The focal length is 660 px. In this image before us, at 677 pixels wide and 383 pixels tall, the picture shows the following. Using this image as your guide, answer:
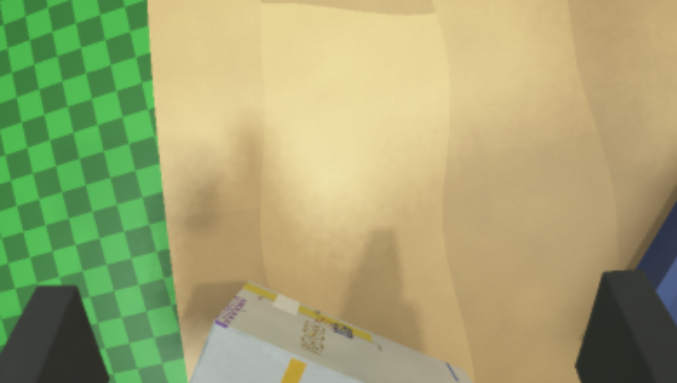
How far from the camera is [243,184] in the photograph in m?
0.22

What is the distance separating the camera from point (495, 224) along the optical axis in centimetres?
22.2

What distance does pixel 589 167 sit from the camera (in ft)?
0.73

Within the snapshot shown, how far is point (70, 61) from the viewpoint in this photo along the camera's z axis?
0.725ft

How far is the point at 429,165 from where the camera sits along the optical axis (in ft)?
0.73

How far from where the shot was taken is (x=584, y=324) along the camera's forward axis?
22.2cm
